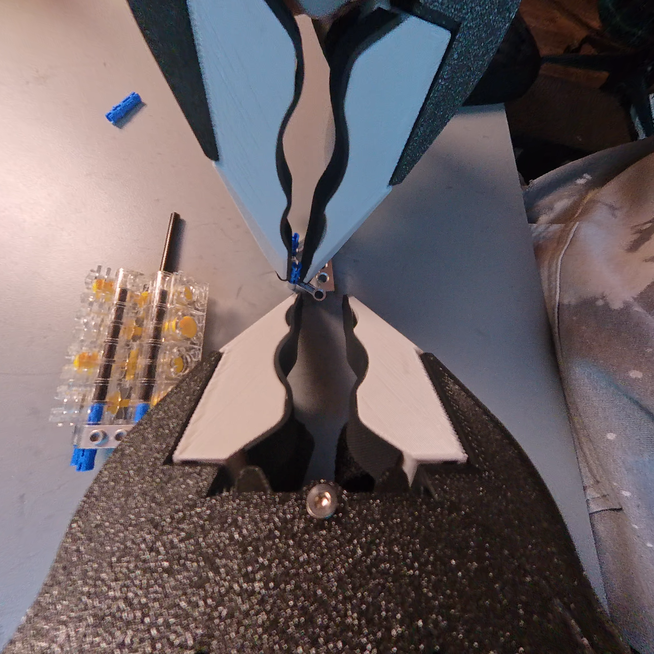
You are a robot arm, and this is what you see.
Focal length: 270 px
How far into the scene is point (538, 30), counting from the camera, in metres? 1.506 metres, roughly.
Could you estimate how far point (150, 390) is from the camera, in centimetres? 11.2 centimetres or so.
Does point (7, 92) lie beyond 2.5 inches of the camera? yes
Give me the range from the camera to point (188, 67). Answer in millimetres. The camera is 70 millimetres from point (188, 67).
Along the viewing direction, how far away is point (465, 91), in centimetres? Approximately 8.0 centimetres.
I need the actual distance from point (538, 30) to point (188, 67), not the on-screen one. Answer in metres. The distance is about 2.435 metres.
